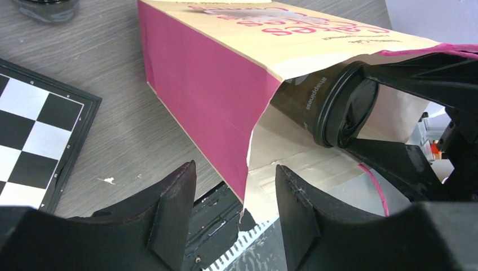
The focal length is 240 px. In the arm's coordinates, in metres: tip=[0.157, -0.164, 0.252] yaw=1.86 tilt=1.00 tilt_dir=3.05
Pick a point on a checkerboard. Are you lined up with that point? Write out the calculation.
Checkerboard: pixel (47, 111)
Spot straight below the gripper: (234, 166)
Gap right in the image ≈ -0.124 m
Gap up in the image ≈ 0.050 m
Image right, in the arm's axes = (cos(yaw), sin(yaw)) = (cos(1.86), sin(1.86)) = (-0.285, 0.958)
Image up, in the arm's axes = (-sin(yaw), cos(yaw)) = (-0.958, -0.285)
Move = gap right × image right + gap up × image up = -0.124 × (-0.285, 0.958) + 0.050 × (-0.958, -0.285) = (-0.013, -0.133) m
New position = tip + move = (0.157, -0.164) + (-0.013, -0.133) = (0.144, -0.297) m
Length of the move = √((-0.013)² + (-0.133)²) = 0.134 m
Lined up (within 0.02 m)? 0.134 ≥ 0.02, so no
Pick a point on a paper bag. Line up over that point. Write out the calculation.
Paper bag: pixel (224, 49)
Spot straight below the gripper: (234, 166)
Gap right in the image ≈ -0.011 m
Gap up in the image ≈ 0.067 m
Image right, in the arm's axes = (cos(yaw), sin(yaw)) = (cos(1.86), sin(1.86)) = (-0.285, 0.958)
Image up, in the arm's axes = (-sin(yaw), cos(yaw)) = (-0.958, -0.285)
Move = gap right × image right + gap up × image up = -0.011 × (-0.285, 0.958) + 0.067 × (-0.958, -0.285) = (-0.061, -0.030) m
New position = tip + move = (0.157, -0.164) + (-0.061, -0.030) = (0.096, -0.194) m
Length of the move = √((-0.061)² + (-0.030)²) = 0.068 m
Lined up already (within 0.02 m)? 0.068 ≥ 0.02, so no
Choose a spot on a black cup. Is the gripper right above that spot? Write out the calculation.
Black cup: pixel (326, 99)
Spot straight below the gripper: (234, 166)
Gap right in the image ≈ 0.098 m
Gap up in the image ≈ 0.051 m
Image right, in the arm's axes = (cos(yaw), sin(yaw)) = (cos(1.86), sin(1.86)) = (-0.285, 0.958)
Image up, in the arm's axes = (-sin(yaw), cos(yaw)) = (-0.958, -0.285)
Move = gap right × image right + gap up × image up = 0.098 × (-0.285, 0.958) + 0.051 × (-0.958, -0.285) = (-0.077, 0.079) m
New position = tip + move = (0.157, -0.164) + (-0.077, 0.079) = (0.080, -0.085) m
Length of the move = √((-0.077)² + 0.079²) = 0.110 m
Lined up (within 0.02 m)? 0.110 ≥ 0.02, so no
